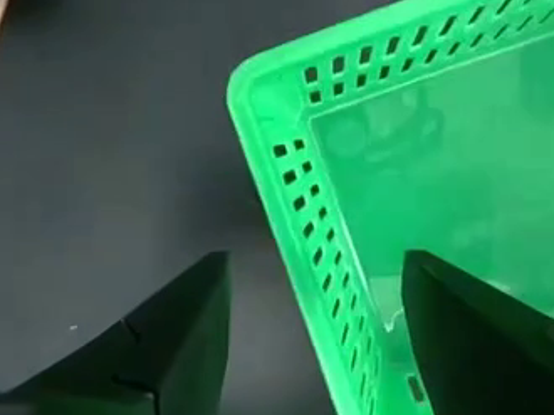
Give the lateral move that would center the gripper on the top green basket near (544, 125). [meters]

right 0.075 meters

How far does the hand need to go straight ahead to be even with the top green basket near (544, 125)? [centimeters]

approx. 7.8 centimeters

